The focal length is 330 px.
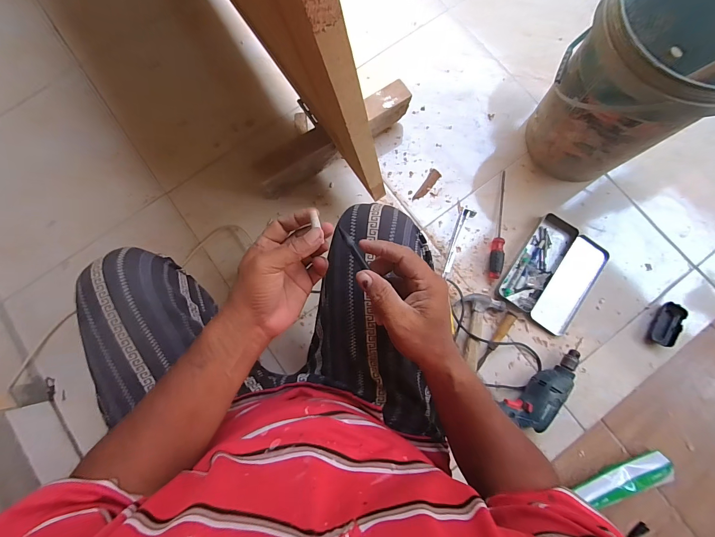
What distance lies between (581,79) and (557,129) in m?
0.124

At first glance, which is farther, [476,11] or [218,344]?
[476,11]

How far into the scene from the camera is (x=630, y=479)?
0.749m

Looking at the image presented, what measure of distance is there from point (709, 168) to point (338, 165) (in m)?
1.077

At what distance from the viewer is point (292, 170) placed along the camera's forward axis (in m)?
0.774

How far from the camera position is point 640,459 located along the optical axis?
30.28 inches

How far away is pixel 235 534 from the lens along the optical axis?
222 millimetres

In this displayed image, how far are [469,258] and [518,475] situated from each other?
0.568 metres

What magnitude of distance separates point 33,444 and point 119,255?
62.8cm

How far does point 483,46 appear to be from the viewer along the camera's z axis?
39.08 inches

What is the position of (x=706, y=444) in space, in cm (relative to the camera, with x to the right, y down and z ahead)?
(85.8, 43.2, 80.4)

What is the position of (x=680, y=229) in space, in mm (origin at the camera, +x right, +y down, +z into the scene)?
(855, -103, 864)

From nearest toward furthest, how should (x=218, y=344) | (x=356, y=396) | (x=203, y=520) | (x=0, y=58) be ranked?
(x=203, y=520) < (x=218, y=344) < (x=356, y=396) < (x=0, y=58)

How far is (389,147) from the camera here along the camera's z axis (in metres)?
0.916

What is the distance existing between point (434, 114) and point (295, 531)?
97.3 cm

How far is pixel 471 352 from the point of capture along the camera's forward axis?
2.537ft

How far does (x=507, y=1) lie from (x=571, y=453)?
4.268ft

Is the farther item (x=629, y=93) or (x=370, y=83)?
(x=370, y=83)

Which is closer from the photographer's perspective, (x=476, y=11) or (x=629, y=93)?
(x=629, y=93)

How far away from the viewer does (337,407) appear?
40.5cm

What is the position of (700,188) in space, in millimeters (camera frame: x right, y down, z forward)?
(1014, -236, 965)

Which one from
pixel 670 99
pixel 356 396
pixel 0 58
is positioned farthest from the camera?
pixel 0 58

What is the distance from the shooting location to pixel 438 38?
38.89 inches
